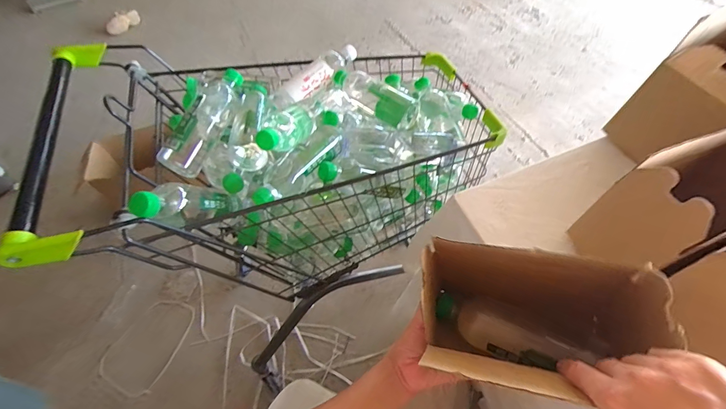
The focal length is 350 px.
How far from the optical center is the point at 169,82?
73.4 cm

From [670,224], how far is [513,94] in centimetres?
167.0

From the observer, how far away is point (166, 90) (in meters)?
0.73

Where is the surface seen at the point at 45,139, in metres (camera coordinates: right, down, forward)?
(-0.476, -0.098, 0.521)

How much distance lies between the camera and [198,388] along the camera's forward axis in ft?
3.92

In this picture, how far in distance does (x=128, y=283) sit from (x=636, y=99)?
1.71 metres

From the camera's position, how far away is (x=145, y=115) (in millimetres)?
612

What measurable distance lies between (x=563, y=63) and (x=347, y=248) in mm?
1933

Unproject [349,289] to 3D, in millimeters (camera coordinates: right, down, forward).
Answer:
(-49, 315, 1284)

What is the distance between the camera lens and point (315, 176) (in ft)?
1.95

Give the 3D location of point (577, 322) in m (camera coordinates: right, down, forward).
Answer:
(0.280, 0.154, 0.454)

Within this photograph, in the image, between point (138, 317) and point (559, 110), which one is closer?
point (138, 317)

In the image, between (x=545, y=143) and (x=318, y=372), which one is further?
(x=545, y=143)

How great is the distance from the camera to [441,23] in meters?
2.37

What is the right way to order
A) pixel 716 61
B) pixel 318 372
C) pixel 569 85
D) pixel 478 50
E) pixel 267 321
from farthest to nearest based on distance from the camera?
pixel 478 50 > pixel 569 85 > pixel 267 321 > pixel 318 372 > pixel 716 61

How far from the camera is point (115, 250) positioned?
1.522ft

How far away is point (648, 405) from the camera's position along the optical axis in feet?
0.73

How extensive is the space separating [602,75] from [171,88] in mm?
2137

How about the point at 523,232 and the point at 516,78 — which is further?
the point at 516,78

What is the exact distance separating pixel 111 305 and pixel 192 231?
123.3 cm

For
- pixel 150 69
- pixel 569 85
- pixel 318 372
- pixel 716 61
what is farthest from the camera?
pixel 569 85

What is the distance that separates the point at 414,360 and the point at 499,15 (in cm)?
257.2

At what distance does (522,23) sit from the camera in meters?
2.29
